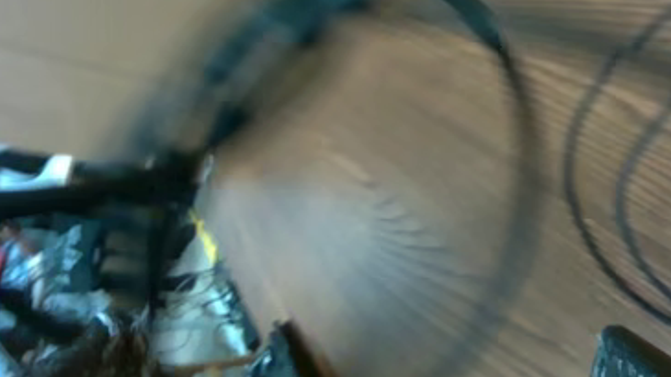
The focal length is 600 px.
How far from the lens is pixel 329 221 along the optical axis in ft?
2.159

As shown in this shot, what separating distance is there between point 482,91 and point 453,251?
13.2 centimetres

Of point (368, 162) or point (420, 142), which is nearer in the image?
point (420, 142)

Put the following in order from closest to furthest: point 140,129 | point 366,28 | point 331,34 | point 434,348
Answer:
point 434,348 < point 366,28 < point 331,34 < point 140,129

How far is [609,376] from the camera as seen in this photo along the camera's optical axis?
3.46 inches

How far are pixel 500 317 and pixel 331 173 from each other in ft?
0.956

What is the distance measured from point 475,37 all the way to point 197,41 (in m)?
0.564

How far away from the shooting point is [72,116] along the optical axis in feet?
2.997

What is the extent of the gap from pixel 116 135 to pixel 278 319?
1.395 ft

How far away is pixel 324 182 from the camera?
0.679 meters

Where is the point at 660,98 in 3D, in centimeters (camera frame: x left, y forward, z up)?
(-19.4, 33.9, 5.3)

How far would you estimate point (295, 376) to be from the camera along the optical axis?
62.7cm

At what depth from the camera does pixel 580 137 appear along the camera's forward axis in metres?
0.388

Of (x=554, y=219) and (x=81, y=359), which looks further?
(x=554, y=219)

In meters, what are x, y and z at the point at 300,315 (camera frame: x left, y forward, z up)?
(0.037, 0.684, -0.140)

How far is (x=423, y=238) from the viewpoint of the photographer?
0.515 meters

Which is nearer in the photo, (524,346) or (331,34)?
(524,346)

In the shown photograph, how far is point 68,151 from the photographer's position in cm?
93.3

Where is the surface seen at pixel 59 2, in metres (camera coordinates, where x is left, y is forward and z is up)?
(0.387, 0.843, 0.262)

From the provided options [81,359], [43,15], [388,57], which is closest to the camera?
[81,359]

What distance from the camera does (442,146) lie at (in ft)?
1.678

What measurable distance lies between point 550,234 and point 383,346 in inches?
8.16

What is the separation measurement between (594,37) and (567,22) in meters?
0.029
